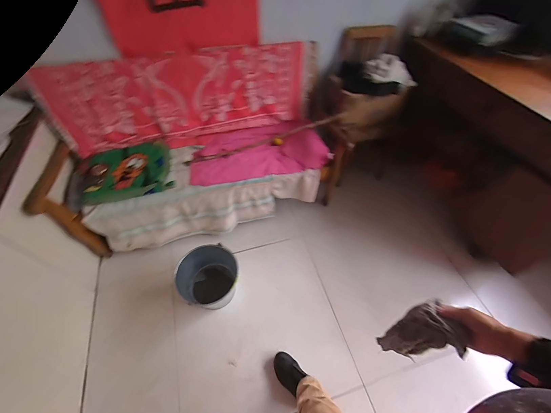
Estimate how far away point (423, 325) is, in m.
0.55
